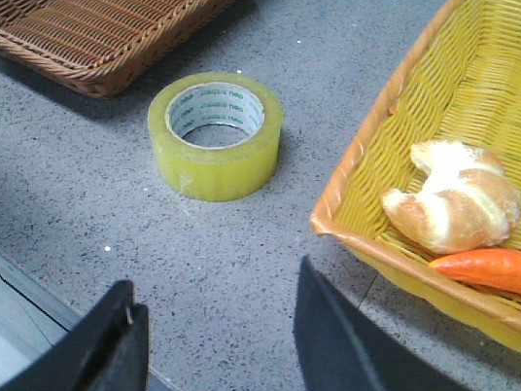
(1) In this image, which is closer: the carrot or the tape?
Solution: The carrot.
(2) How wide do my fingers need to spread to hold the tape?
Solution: Approx. 10.2 centimetres.
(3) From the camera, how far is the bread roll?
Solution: Approx. 31.3 centimetres.
